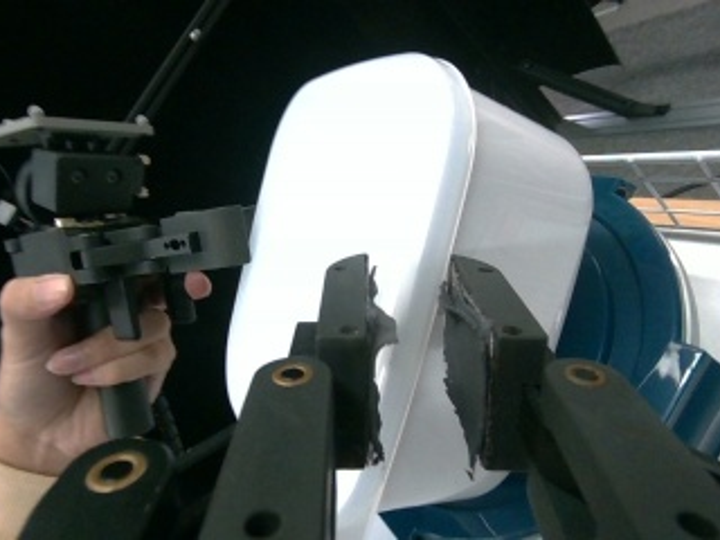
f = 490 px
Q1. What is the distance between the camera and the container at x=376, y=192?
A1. I'd say 12.1 cm.

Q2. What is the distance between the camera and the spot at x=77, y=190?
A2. I'd say 24.9 cm.

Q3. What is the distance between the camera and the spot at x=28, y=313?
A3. I'd say 21.8 cm.

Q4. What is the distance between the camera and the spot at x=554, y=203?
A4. I'd say 13.4 cm.

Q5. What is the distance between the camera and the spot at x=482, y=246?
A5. I'd say 11.3 cm.

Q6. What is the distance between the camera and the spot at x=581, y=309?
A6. I'd say 16.2 cm.

